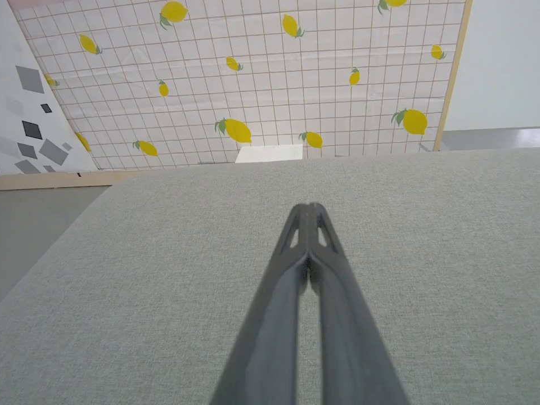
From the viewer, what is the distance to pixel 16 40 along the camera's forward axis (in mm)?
834

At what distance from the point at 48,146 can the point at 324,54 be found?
105.1 centimetres

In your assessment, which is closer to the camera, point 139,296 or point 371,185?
point 139,296

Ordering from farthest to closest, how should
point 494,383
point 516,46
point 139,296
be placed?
1. point 516,46
2. point 139,296
3. point 494,383

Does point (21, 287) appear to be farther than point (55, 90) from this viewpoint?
No

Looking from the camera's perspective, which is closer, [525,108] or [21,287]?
[21,287]

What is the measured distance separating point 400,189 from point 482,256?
129 millimetres

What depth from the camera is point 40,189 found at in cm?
123.8

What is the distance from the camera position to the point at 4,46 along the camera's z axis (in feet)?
2.786

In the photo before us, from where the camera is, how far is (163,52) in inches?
32.44

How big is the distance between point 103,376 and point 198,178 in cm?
28.9

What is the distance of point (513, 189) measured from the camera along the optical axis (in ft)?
1.032

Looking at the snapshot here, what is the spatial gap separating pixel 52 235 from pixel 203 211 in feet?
2.950

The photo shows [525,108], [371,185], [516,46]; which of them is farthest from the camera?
[525,108]

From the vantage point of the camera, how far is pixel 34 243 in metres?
0.982

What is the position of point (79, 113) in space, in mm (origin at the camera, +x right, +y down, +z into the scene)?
(-647, -303, 981)

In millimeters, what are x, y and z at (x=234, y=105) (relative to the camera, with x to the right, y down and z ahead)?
(-115, -316, 903)

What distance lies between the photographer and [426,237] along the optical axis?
0.277m

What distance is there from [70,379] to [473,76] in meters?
1.263

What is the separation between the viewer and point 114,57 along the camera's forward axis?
0.847 m

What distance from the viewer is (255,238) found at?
31.8cm

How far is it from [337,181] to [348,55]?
22.32 inches

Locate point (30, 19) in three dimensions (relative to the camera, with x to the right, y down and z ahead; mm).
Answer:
(-686, -522, 799)
